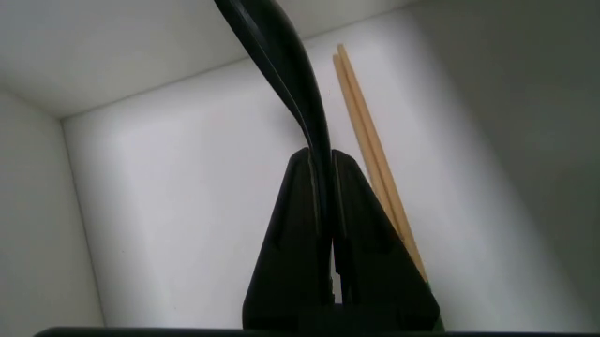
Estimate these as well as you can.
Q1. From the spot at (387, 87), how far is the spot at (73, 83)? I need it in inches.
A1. About 7in.

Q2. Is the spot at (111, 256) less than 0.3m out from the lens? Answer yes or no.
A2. Yes.

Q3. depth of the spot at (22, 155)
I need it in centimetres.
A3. About 16cm.

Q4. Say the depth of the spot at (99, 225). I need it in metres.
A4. About 0.17m.

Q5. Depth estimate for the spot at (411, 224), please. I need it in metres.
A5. About 0.17m.

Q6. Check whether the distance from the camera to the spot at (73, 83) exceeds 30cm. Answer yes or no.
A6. No.

